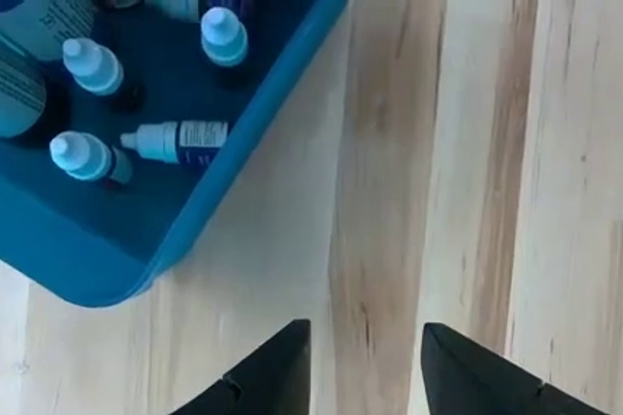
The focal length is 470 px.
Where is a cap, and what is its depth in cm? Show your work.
Pixel: (224, 38)
Endpoints: (201, 36), (247, 36)
Span in the image = 247 - 201 = 46 px
Physical span: about 1.7 cm
Distance from the camera = focal length * physical span / span in the image = 470 * 1.7 / 46 = 17.4 cm
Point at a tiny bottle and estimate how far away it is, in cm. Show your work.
Pixel: (182, 143)
Endpoints: (175, 122), (175, 162)
Span in the image = 162 - 122 = 40 px
Physical span: about 1.7 cm
Distance from the camera = focal length * physical span / span in the image = 470 * 1.7 / 40 = 20.0 cm
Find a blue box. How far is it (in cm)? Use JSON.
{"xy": [93, 239], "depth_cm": 20.9}
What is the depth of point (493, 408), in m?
0.072
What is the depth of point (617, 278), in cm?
22.6
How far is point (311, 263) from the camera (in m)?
0.218
